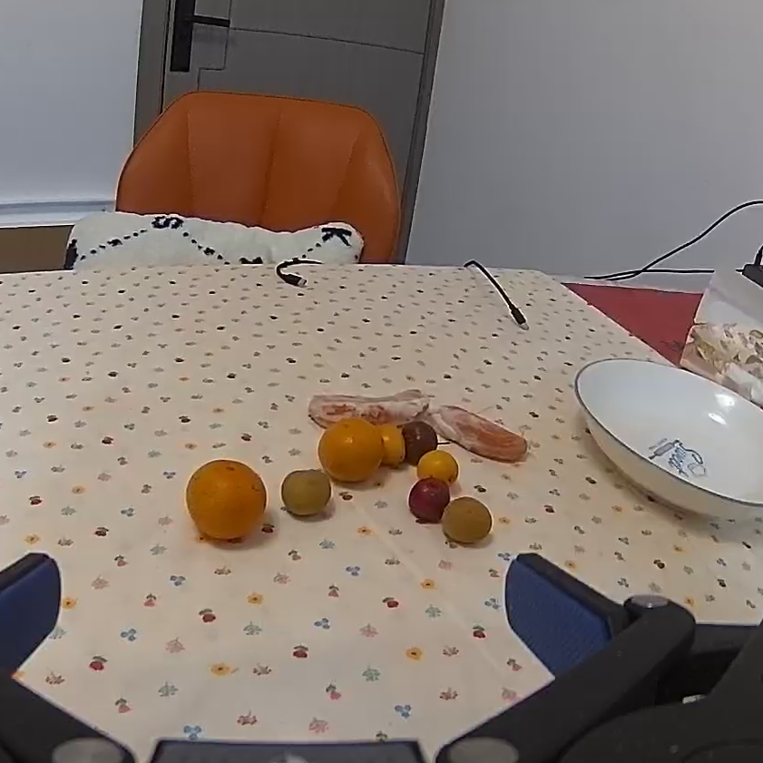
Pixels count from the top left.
Operator: Hey, how wide's the large orange at (226,495)?
A) 18cm
B) 8cm
C) 4cm
D) 2cm
Robot: C
